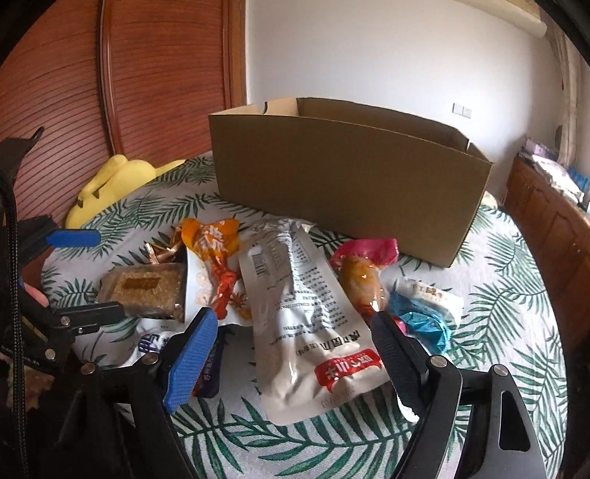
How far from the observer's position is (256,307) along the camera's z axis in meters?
0.158

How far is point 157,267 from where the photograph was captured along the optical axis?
0.185 meters

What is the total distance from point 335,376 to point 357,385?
0.041 ft

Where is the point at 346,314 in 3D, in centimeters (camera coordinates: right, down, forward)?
(3.3, 4.8, 14.4)

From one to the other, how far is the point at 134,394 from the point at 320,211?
23.1 centimetres

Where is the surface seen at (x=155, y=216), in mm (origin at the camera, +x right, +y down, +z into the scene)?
(-194, -33, 289)

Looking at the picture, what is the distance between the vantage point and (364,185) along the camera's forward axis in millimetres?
209

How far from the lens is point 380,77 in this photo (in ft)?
4.870

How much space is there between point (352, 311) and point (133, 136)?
0.960m

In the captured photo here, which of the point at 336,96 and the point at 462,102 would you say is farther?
the point at 336,96

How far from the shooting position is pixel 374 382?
0.339 ft

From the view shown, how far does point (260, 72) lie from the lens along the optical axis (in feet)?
5.973

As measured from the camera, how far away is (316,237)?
0.839 ft

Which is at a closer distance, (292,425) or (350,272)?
(292,425)

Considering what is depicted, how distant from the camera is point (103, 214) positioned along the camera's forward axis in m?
0.297

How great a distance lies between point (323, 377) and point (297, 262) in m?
0.087

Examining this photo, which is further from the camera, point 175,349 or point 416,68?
point 416,68
